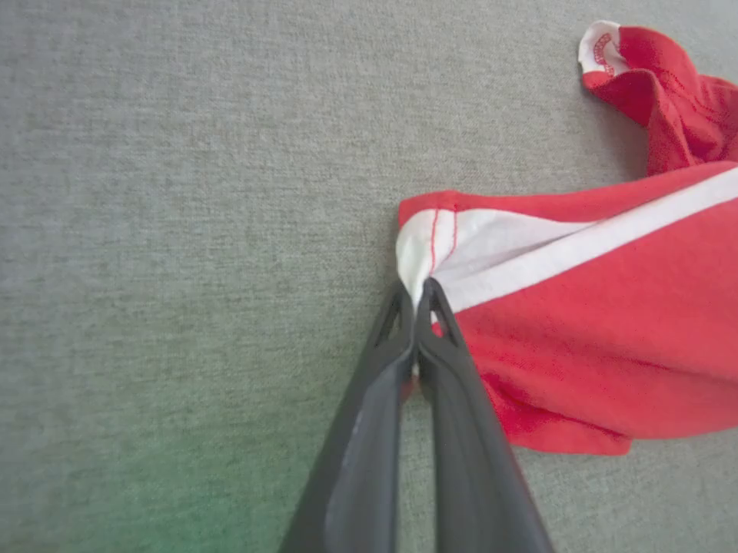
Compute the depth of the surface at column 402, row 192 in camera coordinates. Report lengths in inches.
approximately 4.9 inches

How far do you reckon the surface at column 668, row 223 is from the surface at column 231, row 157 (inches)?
approximately 5.9 inches

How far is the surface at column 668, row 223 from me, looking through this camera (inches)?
approximately 4.9 inches

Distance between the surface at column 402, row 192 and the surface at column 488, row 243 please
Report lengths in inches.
approximately 1.3 inches

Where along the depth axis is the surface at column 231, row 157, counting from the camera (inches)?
approximately 4.4 inches

